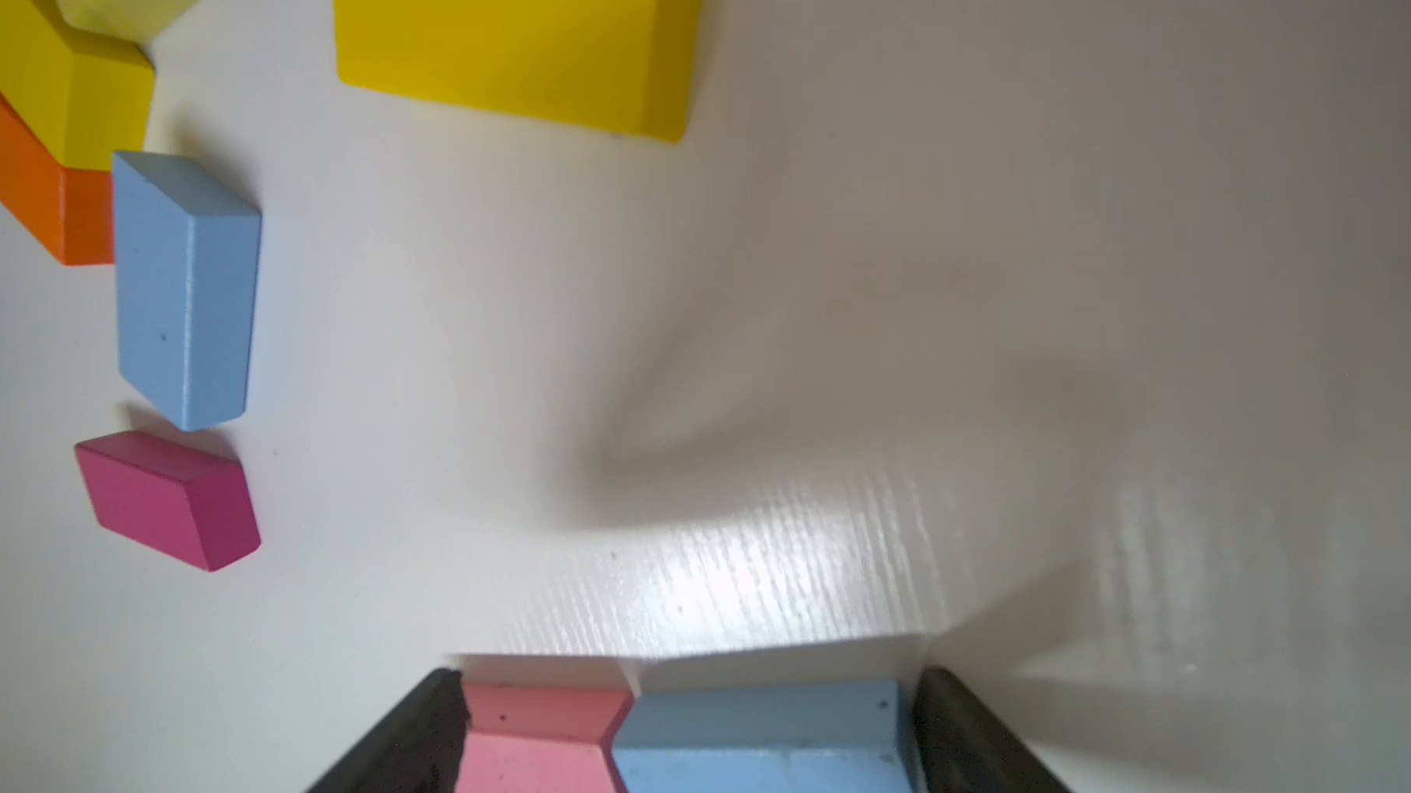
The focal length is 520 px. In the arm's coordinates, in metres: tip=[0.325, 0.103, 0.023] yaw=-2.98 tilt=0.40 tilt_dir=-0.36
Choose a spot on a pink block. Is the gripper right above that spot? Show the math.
Pink block: at (545, 776)
Where the gripper would land: (713, 646)
Offset right in the image ≈ -0.034 m
Offset up in the image ≈ -0.031 m
Image right, in the arm's axes = (cos(yaw), sin(yaw)) = (cos(-2.98), sin(-2.98)) = (-0.987, -0.161)
Image up, in the arm's axes = (-sin(yaw), cos(yaw)) = (0.161, -0.987)
Move = offset right * image right + offset up * image up = -0.034 * (-0.987, -0.161) + (-0.031) * (0.161, -0.987) = (0.029, 0.036) m
Target = tip + move = (0.325, 0.103) + (0.029, 0.036) = (0.354, 0.139) m
Length of the move = sqrt(0.029^2 + 0.036^2) = 0.046 m
Lined up (within 0.02 m)? 0.046 >= 0.02, so no
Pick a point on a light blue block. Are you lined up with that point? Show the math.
Light blue block: at (772, 789)
Where the gripper would land: (713, 646)
Offset right in the image ≈ 0.017 m
Offset up in the image ≈ -0.016 m
Image right, in the arm's axes = (cos(yaw), sin(yaw)) = (cos(-2.98), sin(-2.98)) = (-0.987, -0.161)
Image up, in the arm's axes = (-sin(yaw), cos(yaw)) = (0.161, -0.987)
Move = offset right * image right + offset up * image up = 0.017 * (-0.987, -0.161) + (-0.016) * (0.161, -0.987) = (-0.019, 0.013) m
Target = tip + move = (0.325, 0.103) + (-0.019, 0.013) = (0.306, 0.116) m
Length of the move = sqrt((-0.019)^2 + 0.013^2) = 0.023 m
Lined up (within 0.02 m)? 0.023 >= 0.02, so no
